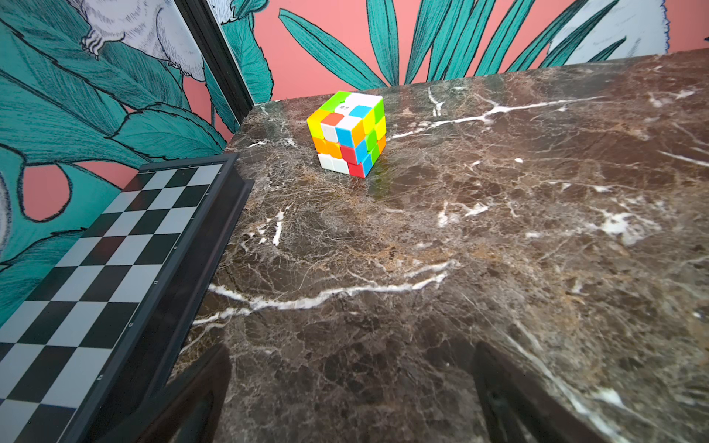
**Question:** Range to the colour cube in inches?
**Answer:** about 8.8 in

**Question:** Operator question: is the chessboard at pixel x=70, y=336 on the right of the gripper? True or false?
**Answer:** false

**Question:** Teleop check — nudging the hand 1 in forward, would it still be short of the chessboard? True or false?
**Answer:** true

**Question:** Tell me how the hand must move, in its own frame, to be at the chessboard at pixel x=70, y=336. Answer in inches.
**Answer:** 7.1 in left, 2.0 in down, 1.9 in forward

